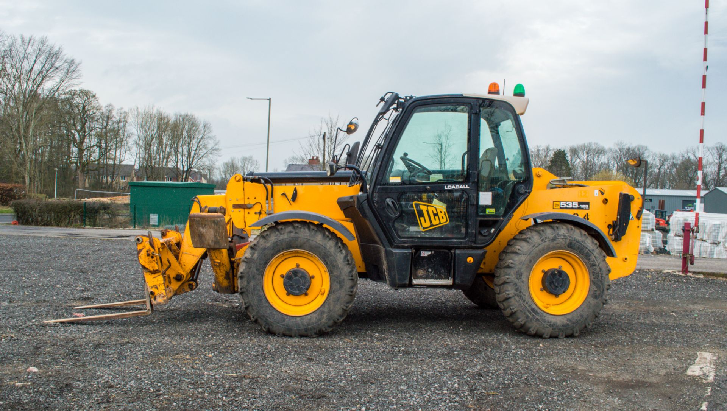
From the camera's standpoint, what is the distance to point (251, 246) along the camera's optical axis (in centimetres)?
494

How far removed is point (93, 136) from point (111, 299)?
47.5 meters

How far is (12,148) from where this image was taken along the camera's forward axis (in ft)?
126

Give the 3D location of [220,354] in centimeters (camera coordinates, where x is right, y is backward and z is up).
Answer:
(-117, -424, -123)

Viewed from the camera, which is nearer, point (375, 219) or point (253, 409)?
point (253, 409)

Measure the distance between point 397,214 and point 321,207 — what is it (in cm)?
90

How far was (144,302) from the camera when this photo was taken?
5.71 m

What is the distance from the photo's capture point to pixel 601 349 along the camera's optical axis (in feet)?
15.4

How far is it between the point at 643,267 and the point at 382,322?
7434 millimetres

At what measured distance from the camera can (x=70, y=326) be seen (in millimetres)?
5070

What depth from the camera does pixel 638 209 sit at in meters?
5.43

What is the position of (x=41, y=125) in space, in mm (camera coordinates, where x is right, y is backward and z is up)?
(-24286, -38938, 6061)

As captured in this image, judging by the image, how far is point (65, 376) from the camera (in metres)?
3.66

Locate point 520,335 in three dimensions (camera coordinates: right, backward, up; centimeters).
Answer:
(154, -507, -128)

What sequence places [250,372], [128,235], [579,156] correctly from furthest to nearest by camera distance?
[579,156], [128,235], [250,372]

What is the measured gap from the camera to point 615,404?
3443mm

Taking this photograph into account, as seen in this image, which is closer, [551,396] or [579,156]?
[551,396]

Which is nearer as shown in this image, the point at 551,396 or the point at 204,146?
the point at 551,396

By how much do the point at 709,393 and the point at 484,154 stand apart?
104 inches

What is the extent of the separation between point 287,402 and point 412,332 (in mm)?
2065

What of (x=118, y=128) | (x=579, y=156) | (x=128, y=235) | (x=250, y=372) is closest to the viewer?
(x=250, y=372)

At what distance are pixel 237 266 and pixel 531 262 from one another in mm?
2946

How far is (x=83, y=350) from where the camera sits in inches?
169
